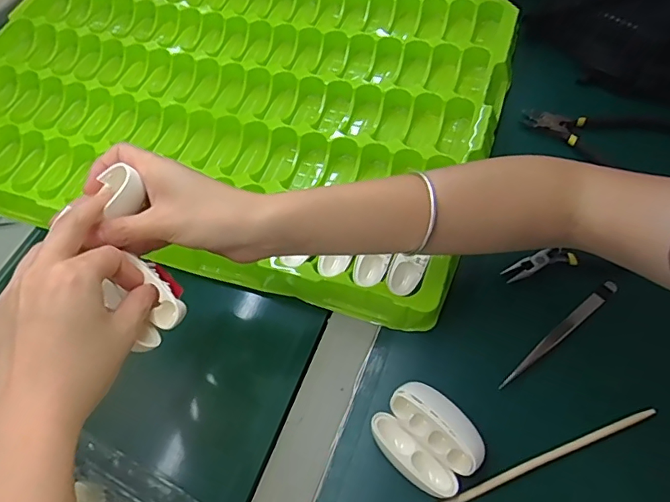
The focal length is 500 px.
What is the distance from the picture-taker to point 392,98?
52.2cm

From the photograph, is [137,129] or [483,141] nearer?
[483,141]

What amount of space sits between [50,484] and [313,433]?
19.5 cm

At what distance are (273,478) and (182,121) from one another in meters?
0.36

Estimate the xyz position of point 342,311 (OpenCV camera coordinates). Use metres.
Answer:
(0.006, 0.049, 0.411)

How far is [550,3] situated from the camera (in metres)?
0.53

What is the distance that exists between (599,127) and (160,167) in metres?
0.41

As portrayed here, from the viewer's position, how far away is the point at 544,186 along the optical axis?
32.4 centimetres

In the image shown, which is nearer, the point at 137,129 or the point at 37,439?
the point at 37,439

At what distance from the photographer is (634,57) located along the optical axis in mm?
493

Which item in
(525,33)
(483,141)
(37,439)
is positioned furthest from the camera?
(525,33)

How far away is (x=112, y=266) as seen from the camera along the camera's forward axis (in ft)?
0.94

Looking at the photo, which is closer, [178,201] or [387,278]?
[178,201]

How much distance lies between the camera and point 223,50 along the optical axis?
2.054 feet

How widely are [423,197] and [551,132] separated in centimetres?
23.1

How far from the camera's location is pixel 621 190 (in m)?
0.31

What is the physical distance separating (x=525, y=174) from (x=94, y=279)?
26.6 cm

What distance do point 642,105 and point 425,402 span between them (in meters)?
0.37

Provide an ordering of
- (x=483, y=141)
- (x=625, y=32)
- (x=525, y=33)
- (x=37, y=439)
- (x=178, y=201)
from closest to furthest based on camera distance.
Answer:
(x=37, y=439) < (x=178, y=201) < (x=483, y=141) < (x=625, y=32) < (x=525, y=33)

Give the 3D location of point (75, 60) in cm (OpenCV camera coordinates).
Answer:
(-31.3, -22.9, 60.8)

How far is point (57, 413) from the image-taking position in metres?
0.22

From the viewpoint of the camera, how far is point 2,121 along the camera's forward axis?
1.728 feet

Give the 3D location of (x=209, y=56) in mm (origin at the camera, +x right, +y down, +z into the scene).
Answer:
(-140, -219, 566)
